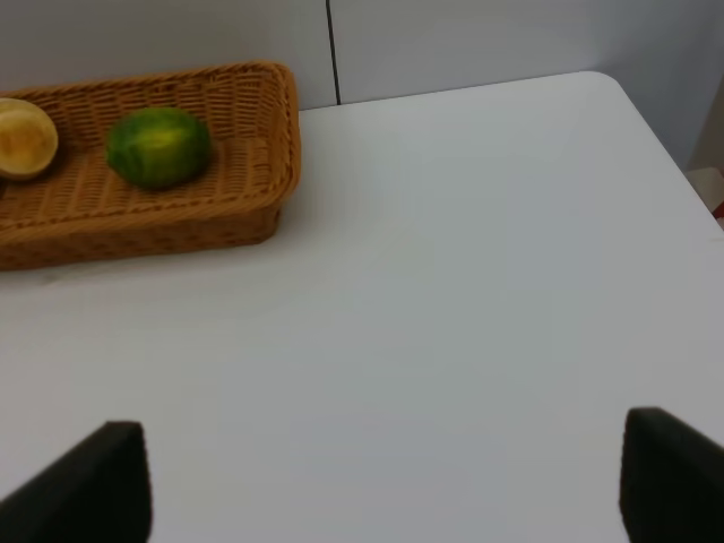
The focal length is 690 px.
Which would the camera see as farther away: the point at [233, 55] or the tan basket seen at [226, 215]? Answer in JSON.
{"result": "point at [233, 55]"}
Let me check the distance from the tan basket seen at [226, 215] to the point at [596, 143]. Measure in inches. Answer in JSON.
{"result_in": 13.0}
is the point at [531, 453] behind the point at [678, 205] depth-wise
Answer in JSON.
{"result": false}
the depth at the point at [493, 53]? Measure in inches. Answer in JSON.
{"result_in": 26.0}
